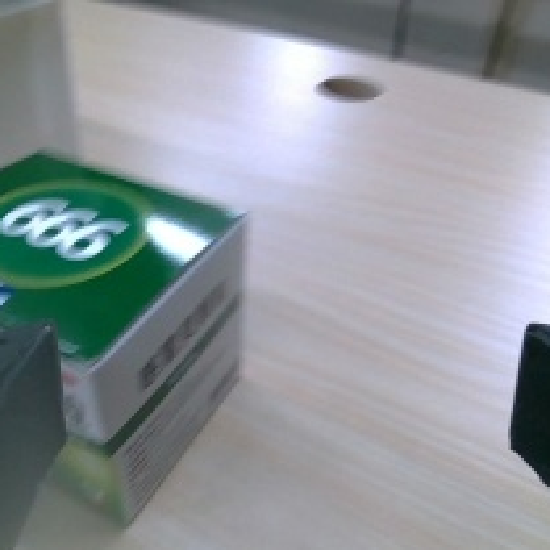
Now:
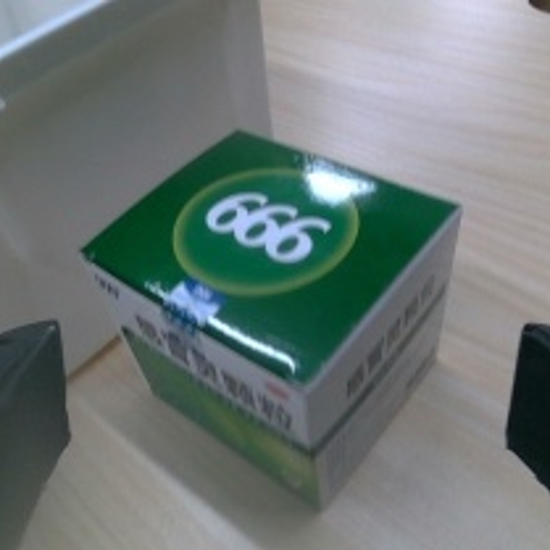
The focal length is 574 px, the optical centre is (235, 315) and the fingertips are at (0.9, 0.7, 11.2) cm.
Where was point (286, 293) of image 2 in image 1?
[75, 285]
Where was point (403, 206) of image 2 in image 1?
[194, 213]
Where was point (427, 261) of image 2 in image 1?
[218, 257]
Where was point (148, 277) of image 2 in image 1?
out of view
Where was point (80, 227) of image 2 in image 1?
out of view
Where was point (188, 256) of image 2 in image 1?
out of view
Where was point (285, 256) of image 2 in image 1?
[77, 254]
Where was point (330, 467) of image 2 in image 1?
[131, 473]
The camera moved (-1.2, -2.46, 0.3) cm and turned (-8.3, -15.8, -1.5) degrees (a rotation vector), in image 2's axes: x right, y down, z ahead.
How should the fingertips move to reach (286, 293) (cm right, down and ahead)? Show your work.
Same point in image 1: (75, 285)
Lens distortion: small
Corrected for the turn = (75, 285) rotated by (8.3, 15.8, 1.5) degrees = (238, 200)
Parallax in y = 200 - 293 = -93 px
Pixels from centre = 200 - 315 = -115 px
Depth = (focal length * move down - pixels from centre * move ahead) / parallax = (574 * (-2.46) - (-115) * 0.3) / (-93) = (-1412.04 - (-34.5)) / (-93) = -1377.54 / (-93) = 14.8 cm
Right of the camera = (x - centre x) * depth / focal length = (286 - 235) * 14.8 / 574 = 1.3 cm
Down from the camera = (y - centre y) * depth / focal length = (293 - 315) * 14.8 / 574 = -0.6 cm
From the fingertips = (right, down, depth) - fingertips = (1.3, -0.6, 14.8) - (0.9, 0.7, 11.2) = (0.4, -1.3, 3.6) cm
If I closed now, would that point be between the fingertips? no
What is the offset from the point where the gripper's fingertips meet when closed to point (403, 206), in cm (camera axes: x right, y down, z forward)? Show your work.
Same point in image 1: (194, 213)
Lens distortion: small
Corrected for the turn = (194, 213) rotated by (8.3, 15.8, 1.5) degrees = (360, 122)
Parallax in y = 122 - 206 = -84 px
Pixels from centre = 122 - 315 = -193 px
Depth = (focal length * move down - pixels from centre * move ahead) / parallax = (574 * (-2.46) - (-193) * 0.3) / (-84) = (-1412.04 - (-57.9)) / (-84) = -1354.14 / (-84) = 16.1 cm
Right of the camera = (x - centre x) * depth / focal length = (403 - 235) * 16.1 / 574 = 4.7 cm
Down from the camera = (y - centre y) * depth / focal length = (206 - 315) * 16.1 / 574 = -3.1 cm
From the fingertips = (right, down, depth) - fingertips = (4.7, -3.1, 16.1) - (0.9, 0.7, 11.2) = (3.8, -3.8, 4.9) cm
If I closed now, would that point be between the fingertips? no
